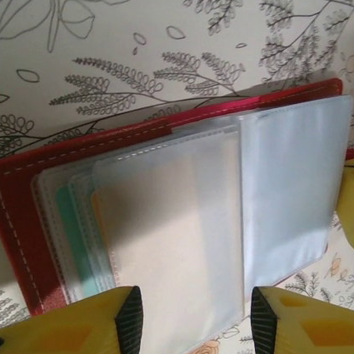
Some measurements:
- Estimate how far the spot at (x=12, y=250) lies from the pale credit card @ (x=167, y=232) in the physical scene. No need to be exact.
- 49 mm
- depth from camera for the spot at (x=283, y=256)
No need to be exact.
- 161 mm
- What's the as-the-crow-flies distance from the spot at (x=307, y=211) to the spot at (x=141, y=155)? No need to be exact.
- 97 mm
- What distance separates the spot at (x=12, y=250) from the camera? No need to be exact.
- 96 mm
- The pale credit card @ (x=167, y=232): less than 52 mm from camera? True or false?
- false
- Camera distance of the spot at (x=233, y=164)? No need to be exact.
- 122 mm
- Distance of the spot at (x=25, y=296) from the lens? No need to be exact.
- 102 mm
